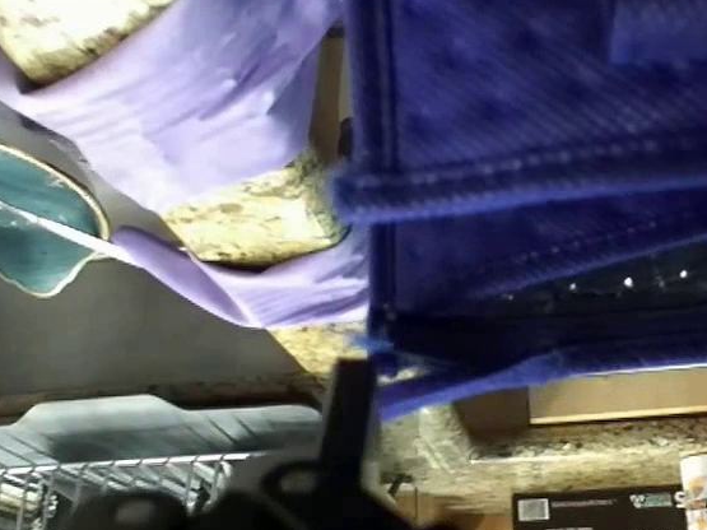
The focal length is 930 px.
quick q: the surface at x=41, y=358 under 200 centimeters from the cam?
Yes.
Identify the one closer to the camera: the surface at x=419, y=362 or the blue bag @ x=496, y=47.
The blue bag @ x=496, y=47.
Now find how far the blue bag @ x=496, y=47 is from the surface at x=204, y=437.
68.7 centimeters.
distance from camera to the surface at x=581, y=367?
21.8 centimeters.
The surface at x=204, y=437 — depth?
80.0 centimeters.
